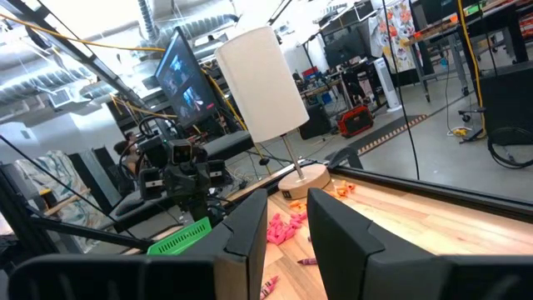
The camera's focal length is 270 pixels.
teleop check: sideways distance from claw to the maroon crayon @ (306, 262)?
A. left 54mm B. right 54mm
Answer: B. right 54mm
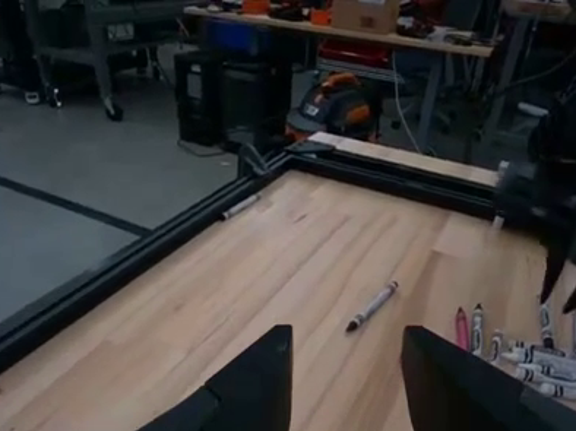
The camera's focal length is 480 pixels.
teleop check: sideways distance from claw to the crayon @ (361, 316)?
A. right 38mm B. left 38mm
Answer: A. right 38mm
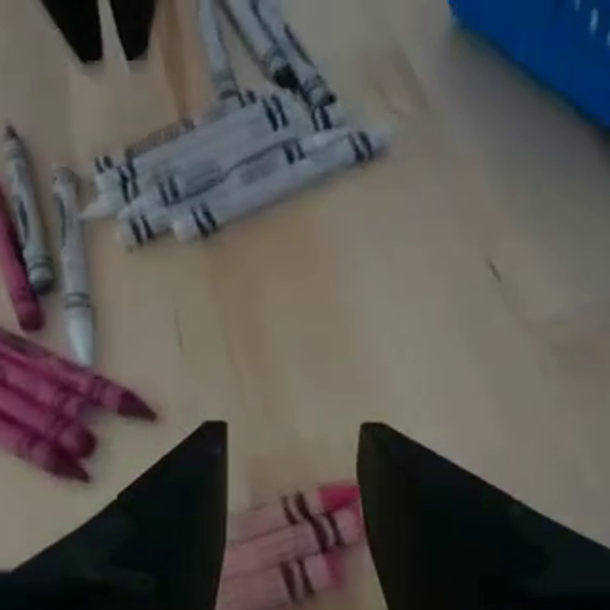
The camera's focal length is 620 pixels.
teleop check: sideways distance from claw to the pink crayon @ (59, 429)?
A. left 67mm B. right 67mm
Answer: A. left 67mm
